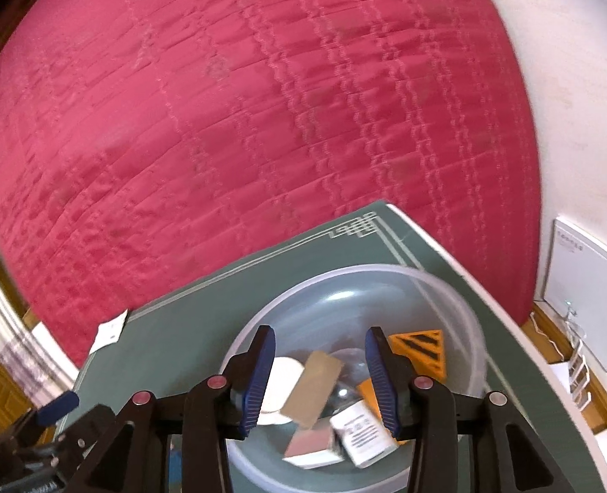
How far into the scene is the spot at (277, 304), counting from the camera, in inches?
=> 10.8 in
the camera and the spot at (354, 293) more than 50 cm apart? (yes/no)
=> no
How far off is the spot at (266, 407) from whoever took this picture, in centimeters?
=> 17.9 cm
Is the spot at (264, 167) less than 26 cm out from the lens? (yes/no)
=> no
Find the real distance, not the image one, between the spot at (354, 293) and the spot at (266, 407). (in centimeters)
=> 14.4 cm
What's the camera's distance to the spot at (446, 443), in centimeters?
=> 4.3 cm
